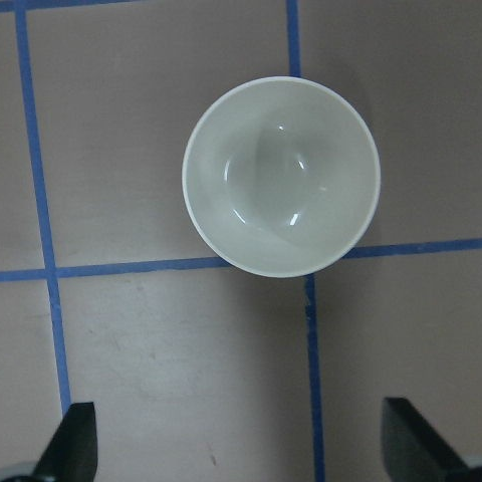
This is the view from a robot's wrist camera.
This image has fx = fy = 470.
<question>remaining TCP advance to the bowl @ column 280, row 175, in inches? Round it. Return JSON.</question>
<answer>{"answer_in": 11}</answer>
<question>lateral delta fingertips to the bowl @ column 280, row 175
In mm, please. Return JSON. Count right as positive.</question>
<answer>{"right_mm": 59}</answer>
